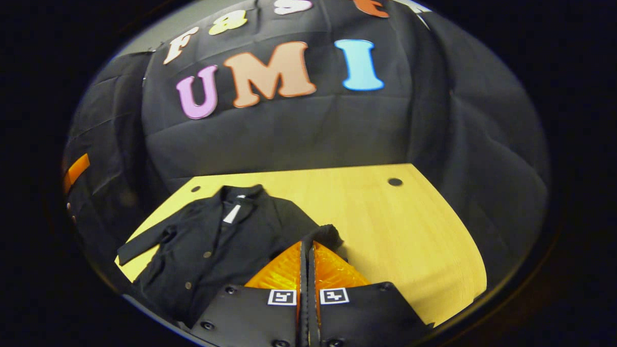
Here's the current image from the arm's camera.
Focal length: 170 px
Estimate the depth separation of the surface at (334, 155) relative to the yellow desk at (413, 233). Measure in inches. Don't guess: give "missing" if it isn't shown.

16.0 inches

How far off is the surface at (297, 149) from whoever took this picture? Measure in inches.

29.3 inches

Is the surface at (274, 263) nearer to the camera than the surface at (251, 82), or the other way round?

The surface at (274, 263)

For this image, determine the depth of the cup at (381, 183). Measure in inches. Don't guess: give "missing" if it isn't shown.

missing

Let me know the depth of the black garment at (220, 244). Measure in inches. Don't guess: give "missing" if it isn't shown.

13.9 inches

